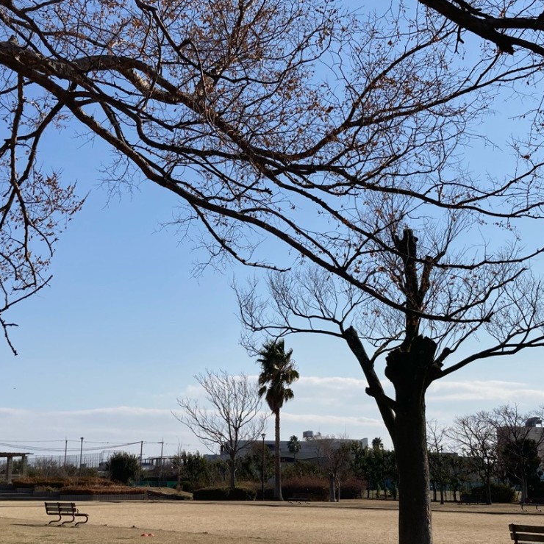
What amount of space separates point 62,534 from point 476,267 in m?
17.1

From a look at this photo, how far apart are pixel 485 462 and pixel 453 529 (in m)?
39.0

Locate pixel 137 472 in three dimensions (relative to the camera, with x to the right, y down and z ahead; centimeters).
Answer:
(-1275, 1895, 7187)

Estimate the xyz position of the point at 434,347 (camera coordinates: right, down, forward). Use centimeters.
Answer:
(198, 92, 926)

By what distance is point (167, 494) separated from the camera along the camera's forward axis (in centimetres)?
5754

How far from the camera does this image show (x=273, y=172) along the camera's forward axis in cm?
624

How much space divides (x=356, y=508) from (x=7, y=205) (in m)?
38.5

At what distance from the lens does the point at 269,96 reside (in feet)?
22.0

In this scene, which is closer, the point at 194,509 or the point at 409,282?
the point at 409,282

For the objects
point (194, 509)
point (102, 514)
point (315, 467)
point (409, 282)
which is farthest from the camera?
point (315, 467)

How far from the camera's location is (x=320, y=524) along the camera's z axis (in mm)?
26935

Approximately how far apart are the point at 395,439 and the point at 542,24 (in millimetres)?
5683

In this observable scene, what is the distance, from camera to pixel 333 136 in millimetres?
6664

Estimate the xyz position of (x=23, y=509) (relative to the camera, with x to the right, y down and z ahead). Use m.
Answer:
(-11.26, 10.76, 34.40)

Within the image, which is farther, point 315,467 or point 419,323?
point 315,467

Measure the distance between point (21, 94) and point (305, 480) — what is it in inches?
2270

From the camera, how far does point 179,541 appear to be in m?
18.3

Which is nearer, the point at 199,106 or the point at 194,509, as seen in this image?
the point at 199,106

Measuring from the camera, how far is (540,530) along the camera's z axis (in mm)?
14311

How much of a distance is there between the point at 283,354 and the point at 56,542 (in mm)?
42367

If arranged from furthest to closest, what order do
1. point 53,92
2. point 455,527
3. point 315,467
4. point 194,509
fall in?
point 315,467
point 194,509
point 455,527
point 53,92

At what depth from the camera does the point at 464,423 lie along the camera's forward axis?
62966 mm

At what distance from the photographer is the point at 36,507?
121ft
